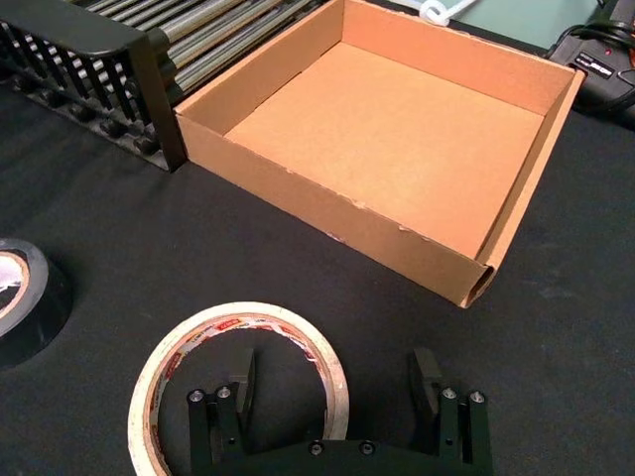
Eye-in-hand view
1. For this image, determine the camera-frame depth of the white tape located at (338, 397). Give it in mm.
The camera is 170 millimeters from the white tape located at (338, 397).
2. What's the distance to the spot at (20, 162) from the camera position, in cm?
About 25.9 centimeters from the camera.
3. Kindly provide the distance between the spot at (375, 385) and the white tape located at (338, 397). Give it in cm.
Roughly 2.1 centimeters in a straight line.
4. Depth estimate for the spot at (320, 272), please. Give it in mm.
It's about 215 millimeters away.
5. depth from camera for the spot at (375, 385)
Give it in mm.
Roughly 181 millimeters.
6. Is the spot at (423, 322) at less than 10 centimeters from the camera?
No
